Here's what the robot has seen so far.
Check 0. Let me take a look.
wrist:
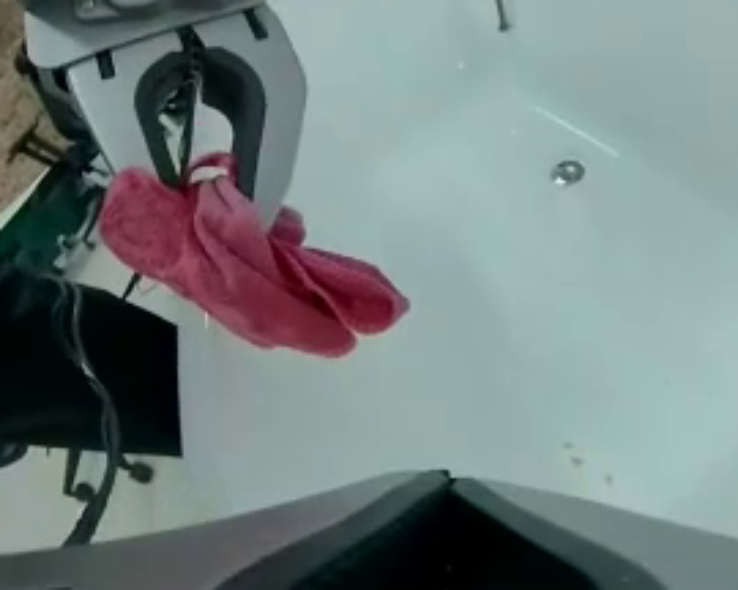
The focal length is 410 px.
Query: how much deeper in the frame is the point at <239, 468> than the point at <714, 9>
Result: 37.0cm
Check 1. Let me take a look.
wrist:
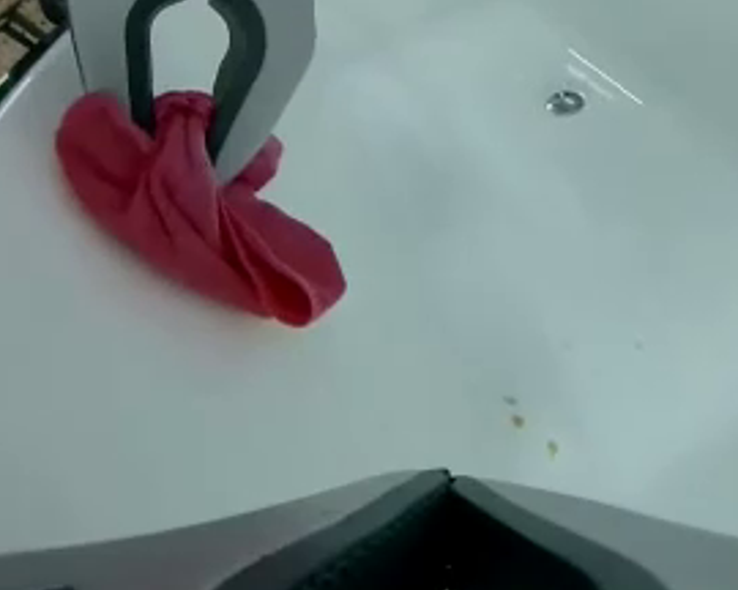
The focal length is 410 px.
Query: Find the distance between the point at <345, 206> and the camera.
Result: 58.9cm
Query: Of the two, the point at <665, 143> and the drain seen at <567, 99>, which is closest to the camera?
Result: The point at <665, 143>
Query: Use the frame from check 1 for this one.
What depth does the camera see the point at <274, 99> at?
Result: 16.7cm
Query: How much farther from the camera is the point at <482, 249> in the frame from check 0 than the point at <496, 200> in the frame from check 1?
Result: 15.2cm
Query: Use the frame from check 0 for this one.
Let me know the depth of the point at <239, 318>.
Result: 17.1cm
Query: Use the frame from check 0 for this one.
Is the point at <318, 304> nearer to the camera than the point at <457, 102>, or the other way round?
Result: The point at <318, 304>
